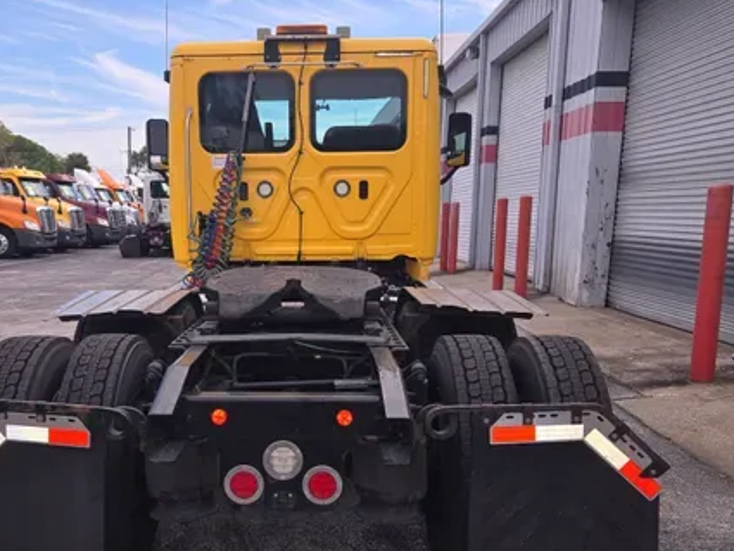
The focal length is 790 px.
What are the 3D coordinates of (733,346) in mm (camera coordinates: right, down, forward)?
(3661, 730, 8284)

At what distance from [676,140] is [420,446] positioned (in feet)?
27.1

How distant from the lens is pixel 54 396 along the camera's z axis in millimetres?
3034

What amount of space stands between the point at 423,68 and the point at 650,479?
324 centimetres

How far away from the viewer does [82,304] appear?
12.4ft

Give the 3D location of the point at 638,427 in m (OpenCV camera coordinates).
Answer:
(1.81, 1.03, 5.43)

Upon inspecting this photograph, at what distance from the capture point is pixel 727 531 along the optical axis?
370 centimetres

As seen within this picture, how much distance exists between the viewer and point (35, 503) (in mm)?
2408

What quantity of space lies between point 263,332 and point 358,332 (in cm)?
44

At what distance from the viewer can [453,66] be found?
2146cm

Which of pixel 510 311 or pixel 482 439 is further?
pixel 510 311

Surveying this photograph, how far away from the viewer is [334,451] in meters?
2.62

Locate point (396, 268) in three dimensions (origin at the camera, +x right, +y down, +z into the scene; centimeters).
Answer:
(19, -4, 523)

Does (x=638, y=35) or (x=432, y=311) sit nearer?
(x=432, y=311)

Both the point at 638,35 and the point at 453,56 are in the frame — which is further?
the point at 453,56

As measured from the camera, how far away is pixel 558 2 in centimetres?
1273

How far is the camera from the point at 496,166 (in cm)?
1798

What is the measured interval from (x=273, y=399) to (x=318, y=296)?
1047mm

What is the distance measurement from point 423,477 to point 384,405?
0.33 m

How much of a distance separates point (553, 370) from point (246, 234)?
2551mm

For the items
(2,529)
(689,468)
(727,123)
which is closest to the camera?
(2,529)

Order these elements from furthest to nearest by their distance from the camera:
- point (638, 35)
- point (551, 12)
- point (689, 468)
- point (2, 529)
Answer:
1. point (551, 12)
2. point (638, 35)
3. point (689, 468)
4. point (2, 529)

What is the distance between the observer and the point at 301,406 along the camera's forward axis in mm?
2544
